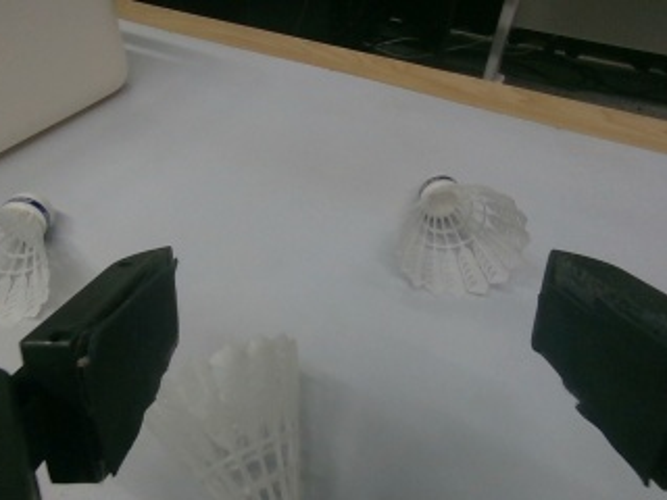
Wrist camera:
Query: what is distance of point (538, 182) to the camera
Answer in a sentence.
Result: As far as I can tell, point (538, 182) is 32.2 cm from the camera.
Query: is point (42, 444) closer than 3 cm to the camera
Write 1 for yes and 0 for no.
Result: 0
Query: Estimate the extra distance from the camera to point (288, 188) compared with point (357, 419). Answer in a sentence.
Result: Taking point (357, 419) as the reference, point (288, 188) is farther away by 10.4 cm.
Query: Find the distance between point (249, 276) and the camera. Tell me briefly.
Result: Point (249, 276) is at a depth of 25.4 cm.
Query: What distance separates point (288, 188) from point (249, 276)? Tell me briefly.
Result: Between point (288, 188) and point (249, 276), the distance is 7.9 cm.
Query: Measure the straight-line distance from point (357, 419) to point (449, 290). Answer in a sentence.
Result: The real-world distance between point (357, 419) and point (449, 290) is approximately 9.1 cm.
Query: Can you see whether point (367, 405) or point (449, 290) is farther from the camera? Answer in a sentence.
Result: Between point (449, 290) and point (367, 405), the one that lies farther from the camera is point (449, 290).
